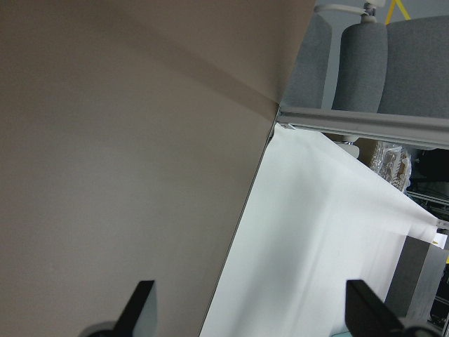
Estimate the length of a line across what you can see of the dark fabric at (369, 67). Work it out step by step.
True size ≈ 15.4 cm
Edges: (340, 64), (386, 70)
Apparent size = √((386 - 340)² + (70 - 64)²) = 46 px
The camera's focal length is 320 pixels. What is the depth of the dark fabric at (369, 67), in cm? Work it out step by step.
Distance = focal length · true size / apparent size = 320 · 15.4 / 46 = 107.1 cm
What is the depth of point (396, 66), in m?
1.11
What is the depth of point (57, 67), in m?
0.34
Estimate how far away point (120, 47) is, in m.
0.37
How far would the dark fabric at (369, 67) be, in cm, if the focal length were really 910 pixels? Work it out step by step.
Distance = focal length · true size / apparent size = 910 · 15.4 / 46 = 304.7 cm
